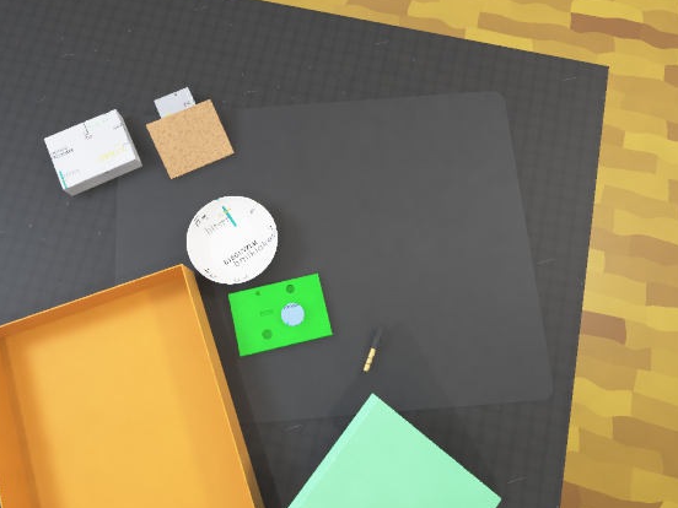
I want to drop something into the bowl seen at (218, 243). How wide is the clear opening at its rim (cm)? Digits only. 11.1
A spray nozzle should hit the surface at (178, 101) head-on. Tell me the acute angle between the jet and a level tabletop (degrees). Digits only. 90
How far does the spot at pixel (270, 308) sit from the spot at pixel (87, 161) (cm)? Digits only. 31.1
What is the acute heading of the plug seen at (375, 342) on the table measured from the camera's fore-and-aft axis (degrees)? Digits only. 18
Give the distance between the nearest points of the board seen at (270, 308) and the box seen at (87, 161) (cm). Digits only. 21.8
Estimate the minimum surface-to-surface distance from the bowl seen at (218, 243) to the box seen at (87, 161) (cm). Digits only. 11.6
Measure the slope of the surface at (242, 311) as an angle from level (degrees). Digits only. 0
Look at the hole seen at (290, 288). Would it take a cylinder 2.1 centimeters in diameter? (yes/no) no
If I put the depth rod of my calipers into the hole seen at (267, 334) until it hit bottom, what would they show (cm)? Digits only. 0.7
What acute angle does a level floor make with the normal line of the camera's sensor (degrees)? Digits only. 76
